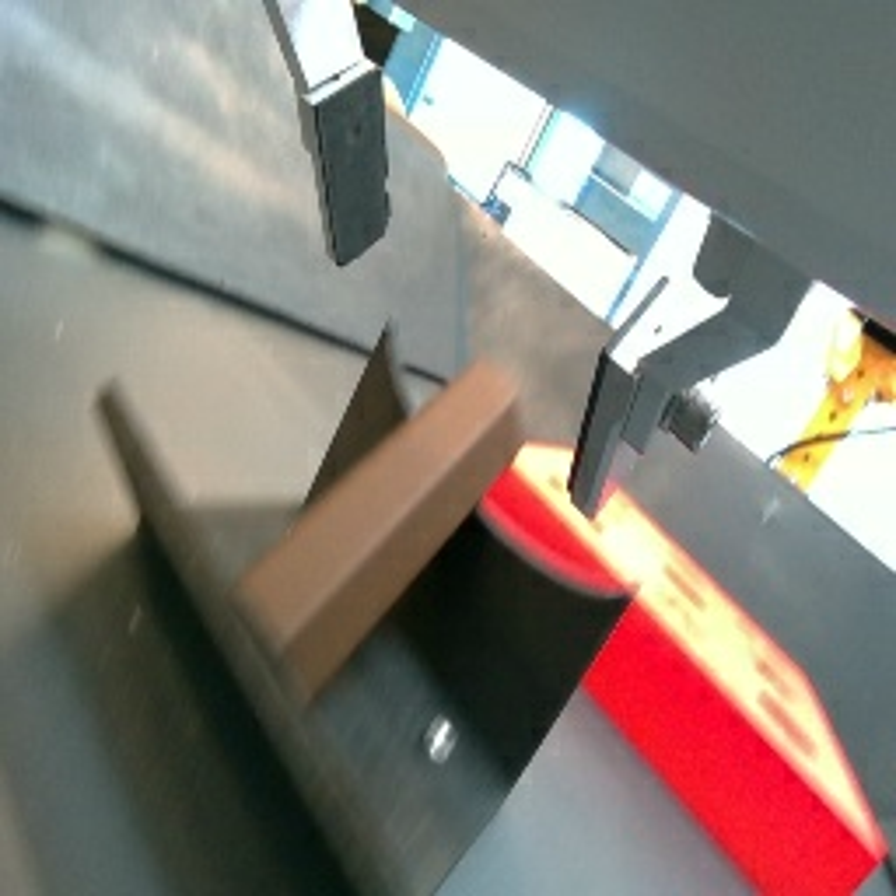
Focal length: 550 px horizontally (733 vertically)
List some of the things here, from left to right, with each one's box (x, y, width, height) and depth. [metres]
- black metal bracket: [102, 332, 524, 564], 0.183 m
- brown wooden block: [238, 364, 284, 336], 0.143 m
- red box: [483, 444, 403, 452], 0.264 m

